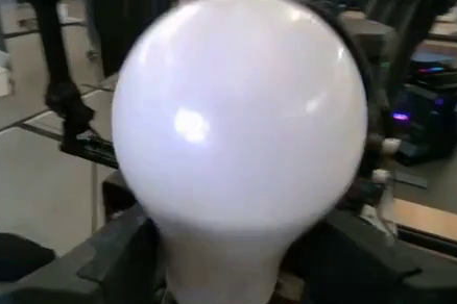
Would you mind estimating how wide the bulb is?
5.2 centimetres
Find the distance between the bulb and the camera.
6.2 centimetres
